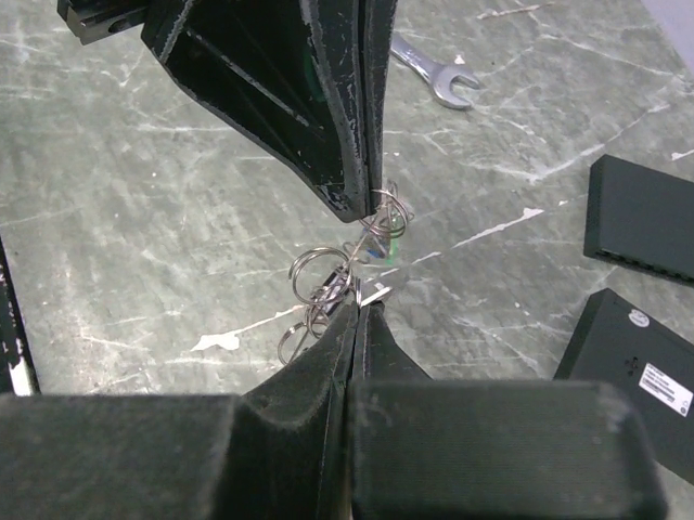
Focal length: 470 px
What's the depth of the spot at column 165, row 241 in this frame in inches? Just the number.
15.1
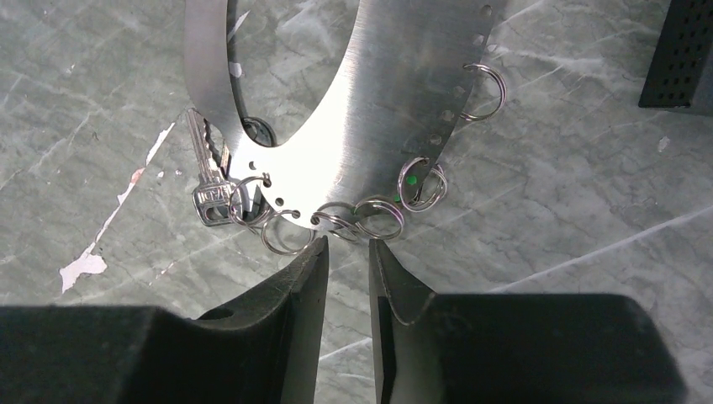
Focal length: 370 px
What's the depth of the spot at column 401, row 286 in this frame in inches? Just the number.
3.6
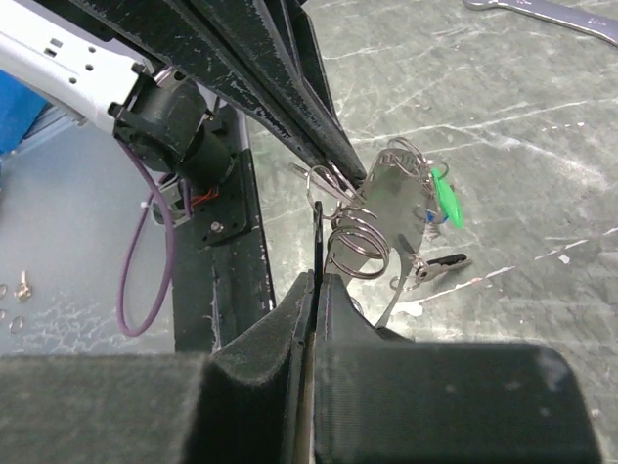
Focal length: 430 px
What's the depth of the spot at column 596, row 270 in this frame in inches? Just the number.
12.1
